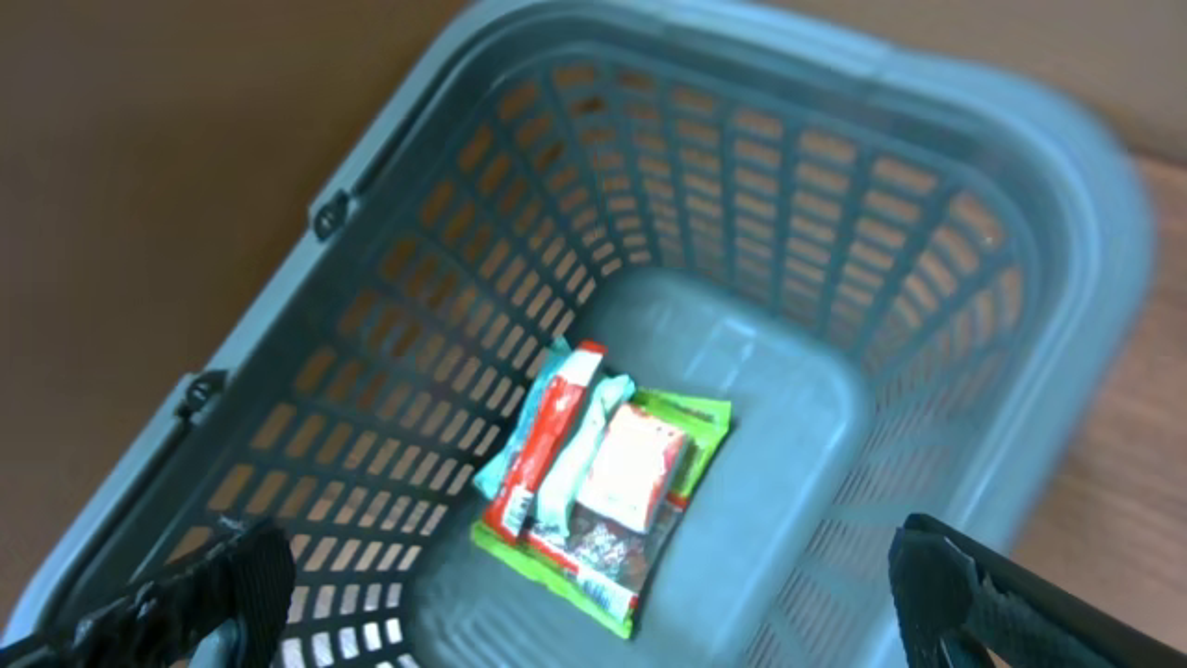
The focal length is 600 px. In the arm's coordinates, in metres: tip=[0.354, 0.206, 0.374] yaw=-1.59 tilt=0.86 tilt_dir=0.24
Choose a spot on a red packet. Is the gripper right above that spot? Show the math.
Red packet: pixel (562, 401)
Spot straight below the gripper: (738, 562)
Gap right in the picture ≈ -0.110 m
Gap up in the picture ≈ 0.107 m
Picture right, in the arm's axes = (cos(yaw), sin(yaw)) = (cos(-1.59), sin(-1.59)) = (-0.019, -1.000)
Picture up, in the arm's axes = (-sin(yaw), cos(yaw)) = (1.000, -0.019)
Move = gap right · picture right + gap up · picture up = -0.110 · (-0.019, -1.000) + 0.107 · (1.000, -0.019) = (0.109, 0.108) m
New position = tip + move = (0.354, 0.206) + (0.109, 0.108) = (0.463, 0.314) m
Distance to move = √(0.109² + 0.108²) = 0.153 m
Lined up (within 0.02 m)? 0.153 ≥ 0.02, so no
